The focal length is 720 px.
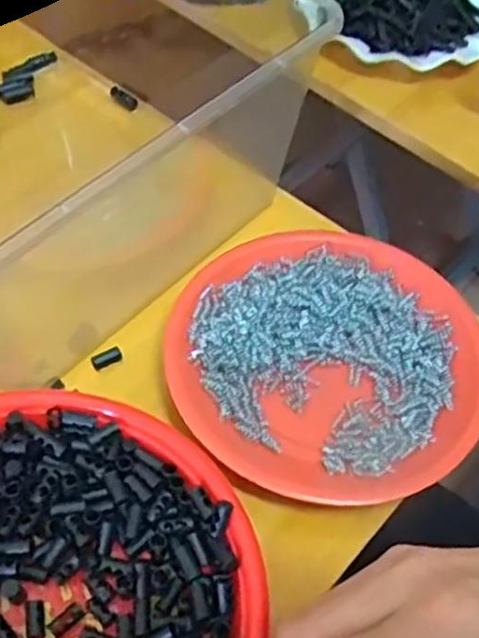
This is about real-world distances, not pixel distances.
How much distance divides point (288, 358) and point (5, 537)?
196 millimetres

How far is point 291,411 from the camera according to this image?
1.430 feet

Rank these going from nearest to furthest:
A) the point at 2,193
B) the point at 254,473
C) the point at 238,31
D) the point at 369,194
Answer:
1. the point at 254,473
2. the point at 2,193
3. the point at 238,31
4. the point at 369,194

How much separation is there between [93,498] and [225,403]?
0.316 feet

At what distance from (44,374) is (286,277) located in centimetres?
16.6

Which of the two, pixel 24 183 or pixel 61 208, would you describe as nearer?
pixel 61 208

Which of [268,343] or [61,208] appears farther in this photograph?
[268,343]

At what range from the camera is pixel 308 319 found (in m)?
0.464

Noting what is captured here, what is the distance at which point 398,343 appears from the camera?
0.462m

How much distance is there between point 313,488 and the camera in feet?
1.283

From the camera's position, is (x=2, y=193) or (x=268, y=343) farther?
(x=2, y=193)

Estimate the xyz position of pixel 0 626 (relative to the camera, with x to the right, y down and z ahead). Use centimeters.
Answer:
(-11.8, 15.2, 34.6)

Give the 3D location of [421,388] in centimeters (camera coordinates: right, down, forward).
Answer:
(11.3, 4.3, 44.4)

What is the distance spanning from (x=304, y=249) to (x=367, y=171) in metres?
0.456

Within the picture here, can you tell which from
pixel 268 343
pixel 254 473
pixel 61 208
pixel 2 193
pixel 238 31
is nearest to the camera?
pixel 61 208

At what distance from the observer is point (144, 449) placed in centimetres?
39.8

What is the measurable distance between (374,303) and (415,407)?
0.077 meters

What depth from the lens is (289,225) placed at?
0.545 meters

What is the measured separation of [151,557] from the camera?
376mm

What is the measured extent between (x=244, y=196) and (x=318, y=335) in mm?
132

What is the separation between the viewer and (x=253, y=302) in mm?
461

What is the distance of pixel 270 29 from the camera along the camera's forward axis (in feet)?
2.122

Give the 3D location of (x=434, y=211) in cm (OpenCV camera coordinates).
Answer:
(33.4, -18.3, 124.6)
